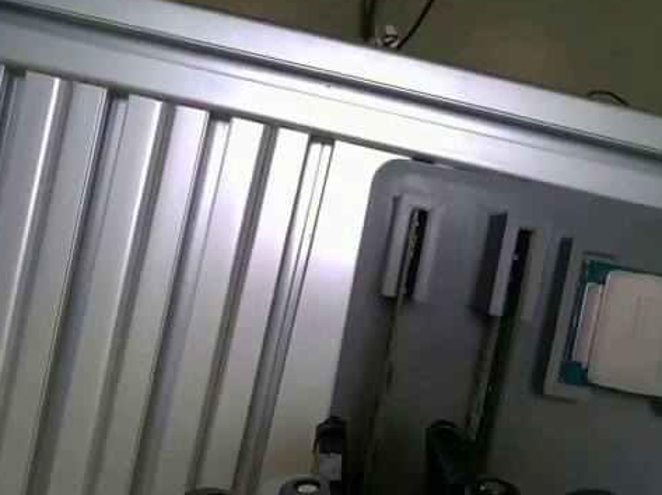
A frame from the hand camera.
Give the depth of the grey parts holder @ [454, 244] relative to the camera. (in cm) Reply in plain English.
From where the picture was taken, the grey parts holder @ [454, 244] is about 20.3 centimeters away.
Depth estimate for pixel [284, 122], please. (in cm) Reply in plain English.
From where the picture was taken, pixel [284, 122] is about 21.3 centimeters away.
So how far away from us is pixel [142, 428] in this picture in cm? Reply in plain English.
Pixel [142, 428] appears at a camera distance of 21.0 centimeters.
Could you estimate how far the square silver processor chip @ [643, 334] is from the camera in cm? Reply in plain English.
Seen from the camera, the square silver processor chip @ [643, 334] lies at a depth of 18.8 centimeters.
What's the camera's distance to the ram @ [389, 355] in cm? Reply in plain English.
The distance between the lens and the ram @ [389, 355] is 19.9 centimeters.
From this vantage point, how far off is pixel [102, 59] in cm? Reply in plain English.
From where the picture was taken, pixel [102, 59] is about 21.2 centimeters away.
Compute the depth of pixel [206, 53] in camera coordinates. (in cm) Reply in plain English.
In camera coordinates, pixel [206, 53] has a depth of 21.7 centimeters.
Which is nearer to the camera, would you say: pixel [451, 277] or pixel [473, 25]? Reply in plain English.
Of pixel [451, 277] and pixel [473, 25], the one in front from the camera's view is pixel [451, 277].
